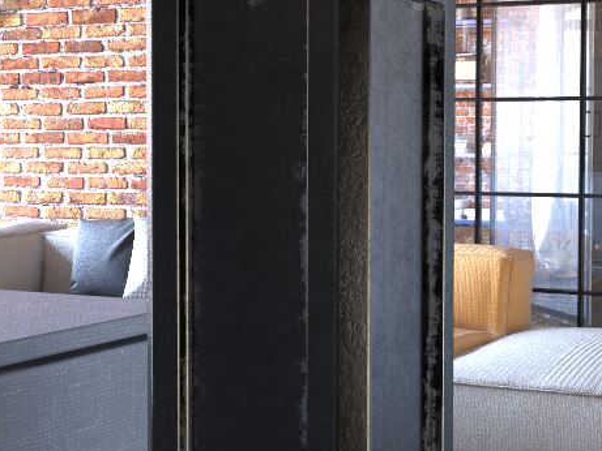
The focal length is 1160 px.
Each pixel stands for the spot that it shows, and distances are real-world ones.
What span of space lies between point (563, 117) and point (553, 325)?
0.81 metres

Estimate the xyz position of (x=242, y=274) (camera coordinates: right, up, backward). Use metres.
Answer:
(-0.03, -0.03, -0.69)

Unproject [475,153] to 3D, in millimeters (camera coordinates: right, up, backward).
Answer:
(692, 287, -4541)

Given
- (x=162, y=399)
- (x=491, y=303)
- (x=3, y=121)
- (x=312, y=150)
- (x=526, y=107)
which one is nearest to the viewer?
(x=312, y=150)

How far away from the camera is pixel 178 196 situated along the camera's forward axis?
695 mm

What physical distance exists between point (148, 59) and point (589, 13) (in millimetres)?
3841

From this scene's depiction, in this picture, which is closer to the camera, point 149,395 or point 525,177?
point 149,395

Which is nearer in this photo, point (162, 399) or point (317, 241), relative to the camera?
point (317, 241)

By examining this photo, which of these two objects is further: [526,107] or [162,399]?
[526,107]

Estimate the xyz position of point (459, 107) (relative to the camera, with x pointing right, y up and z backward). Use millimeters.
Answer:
(630, 472, -4581)

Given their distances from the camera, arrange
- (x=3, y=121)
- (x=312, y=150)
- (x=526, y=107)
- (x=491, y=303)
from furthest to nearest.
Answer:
(x=3, y=121) > (x=526, y=107) > (x=491, y=303) > (x=312, y=150)

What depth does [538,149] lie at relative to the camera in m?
4.43

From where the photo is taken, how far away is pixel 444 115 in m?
0.74

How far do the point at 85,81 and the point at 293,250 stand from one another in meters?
4.71

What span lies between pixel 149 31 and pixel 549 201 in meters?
3.86

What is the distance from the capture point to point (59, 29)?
530 centimetres

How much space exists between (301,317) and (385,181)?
9 centimetres

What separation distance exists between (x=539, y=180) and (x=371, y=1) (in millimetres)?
3890

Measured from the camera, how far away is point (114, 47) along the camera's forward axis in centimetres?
515

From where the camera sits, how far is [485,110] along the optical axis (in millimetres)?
4524

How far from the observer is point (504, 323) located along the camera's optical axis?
3.96 m

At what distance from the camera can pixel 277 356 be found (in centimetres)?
68

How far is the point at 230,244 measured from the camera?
689 mm
